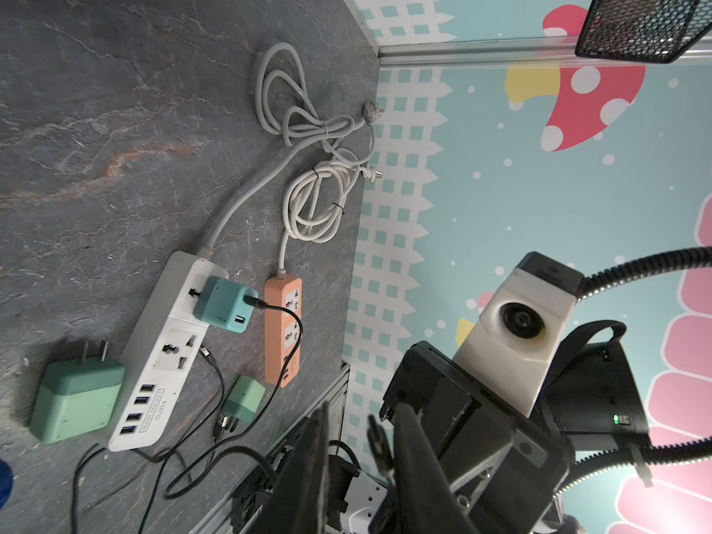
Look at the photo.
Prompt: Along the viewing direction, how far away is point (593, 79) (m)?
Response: Around 0.557 m

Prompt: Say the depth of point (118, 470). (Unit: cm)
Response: Around 27.7 cm

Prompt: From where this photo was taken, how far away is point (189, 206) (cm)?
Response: Around 29.2 cm

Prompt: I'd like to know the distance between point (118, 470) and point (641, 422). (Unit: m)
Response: Around 0.400 m

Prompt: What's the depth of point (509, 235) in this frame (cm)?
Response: Around 63.6 cm

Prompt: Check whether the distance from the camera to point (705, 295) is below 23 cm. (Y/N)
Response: N

